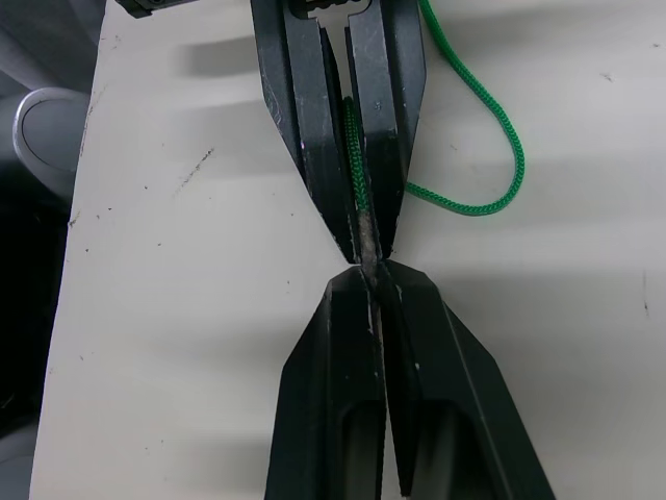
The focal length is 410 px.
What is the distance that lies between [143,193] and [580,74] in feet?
0.460

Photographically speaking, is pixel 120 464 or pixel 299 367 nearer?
pixel 299 367

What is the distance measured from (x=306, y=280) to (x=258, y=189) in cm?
3.3

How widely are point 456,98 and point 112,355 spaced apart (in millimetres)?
129

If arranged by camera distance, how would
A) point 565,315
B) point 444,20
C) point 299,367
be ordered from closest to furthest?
1. point 299,367
2. point 565,315
3. point 444,20

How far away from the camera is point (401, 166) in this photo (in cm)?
8.8

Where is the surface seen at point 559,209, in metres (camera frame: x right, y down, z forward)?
(0.062, -0.010, 0.111)

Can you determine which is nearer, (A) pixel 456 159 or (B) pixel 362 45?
(B) pixel 362 45

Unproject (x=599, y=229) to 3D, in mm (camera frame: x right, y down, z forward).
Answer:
(72, -4, 109)

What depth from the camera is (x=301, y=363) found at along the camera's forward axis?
2.72 inches

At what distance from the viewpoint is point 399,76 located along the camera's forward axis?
0.085 meters

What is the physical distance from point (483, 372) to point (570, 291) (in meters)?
0.057

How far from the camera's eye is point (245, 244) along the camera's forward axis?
12.2 centimetres

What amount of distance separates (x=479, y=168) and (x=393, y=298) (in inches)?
2.31

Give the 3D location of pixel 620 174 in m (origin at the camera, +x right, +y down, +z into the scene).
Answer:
(0.080, -0.020, 0.112)

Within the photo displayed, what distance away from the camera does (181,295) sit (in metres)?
0.123

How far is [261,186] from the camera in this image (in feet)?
0.414

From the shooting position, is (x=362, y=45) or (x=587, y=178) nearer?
(x=362, y=45)

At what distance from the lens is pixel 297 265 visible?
0.117 meters

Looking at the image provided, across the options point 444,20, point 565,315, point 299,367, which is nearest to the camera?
point 299,367

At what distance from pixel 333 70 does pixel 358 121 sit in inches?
0.53

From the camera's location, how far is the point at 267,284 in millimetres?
118

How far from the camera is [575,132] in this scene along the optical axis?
116mm
